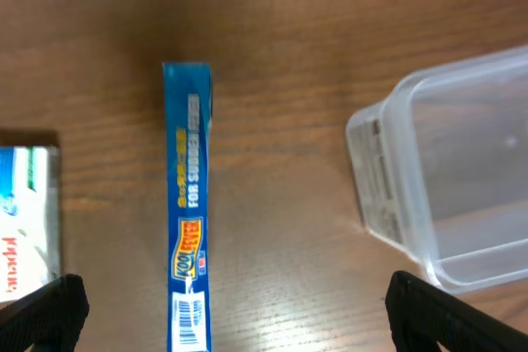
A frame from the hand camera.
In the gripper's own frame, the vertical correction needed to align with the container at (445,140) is 2.2 cm down.
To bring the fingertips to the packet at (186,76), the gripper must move 2.2 cm left, 4.6 cm up and 9.9 cm forward.
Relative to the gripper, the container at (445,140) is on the right.
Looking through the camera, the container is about 28.1 cm away.
